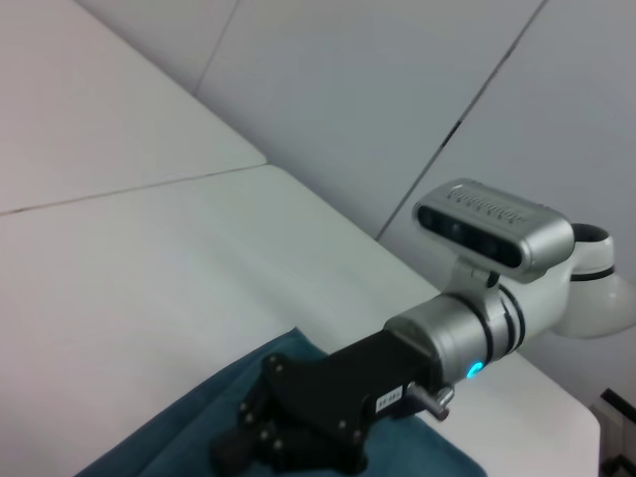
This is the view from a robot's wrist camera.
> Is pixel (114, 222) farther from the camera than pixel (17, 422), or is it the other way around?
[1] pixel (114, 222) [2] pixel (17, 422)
1
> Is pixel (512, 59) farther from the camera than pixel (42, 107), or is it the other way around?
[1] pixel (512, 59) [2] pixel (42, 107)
1
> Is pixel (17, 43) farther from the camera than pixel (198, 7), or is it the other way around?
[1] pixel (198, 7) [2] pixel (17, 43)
1
